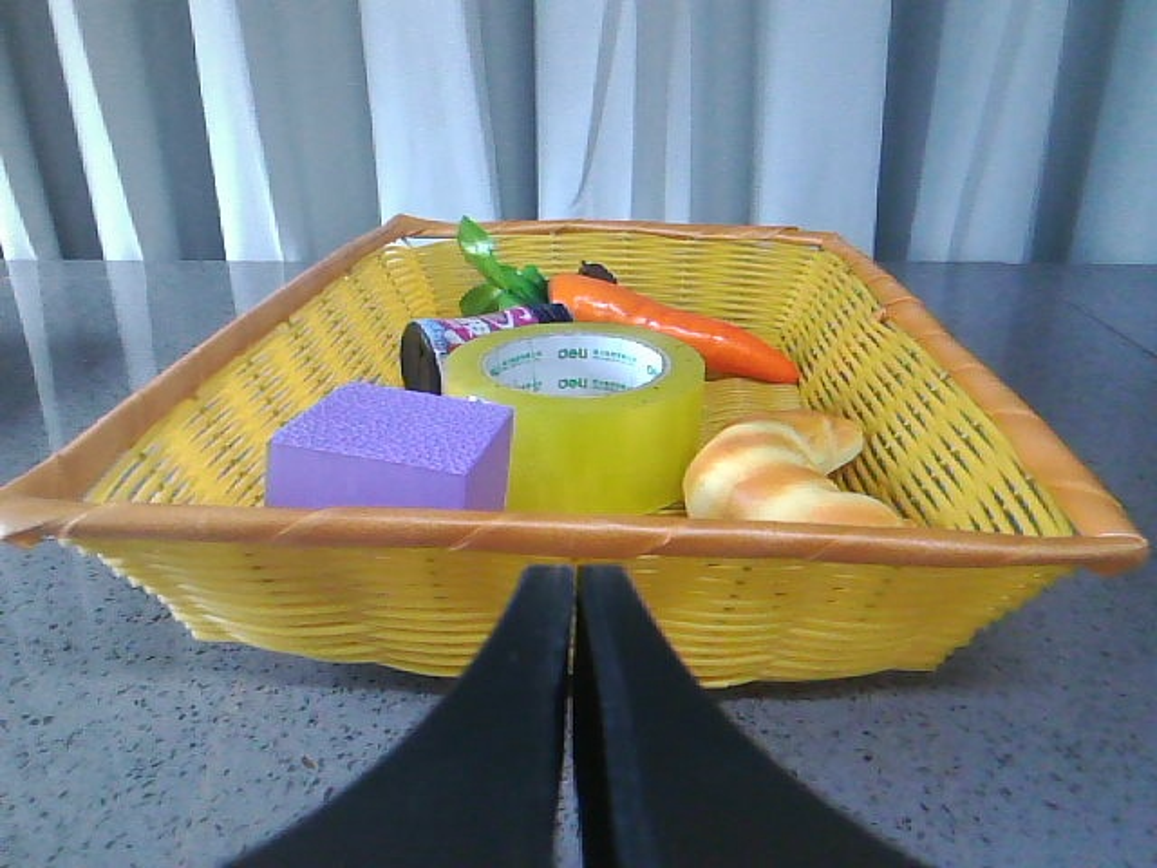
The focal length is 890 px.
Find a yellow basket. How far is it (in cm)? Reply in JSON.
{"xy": [158, 489], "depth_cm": 28.2}
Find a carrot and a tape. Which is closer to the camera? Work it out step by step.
Carrot: pixel (733, 351), depth: about 46.5 cm
Tape: pixel (604, 398), depth: about 33.7 cm
Comparison: 33.7 < 46.5
Closer: tape
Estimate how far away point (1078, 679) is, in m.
0.283
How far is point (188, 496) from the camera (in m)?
0.297
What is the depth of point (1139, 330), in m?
0.578
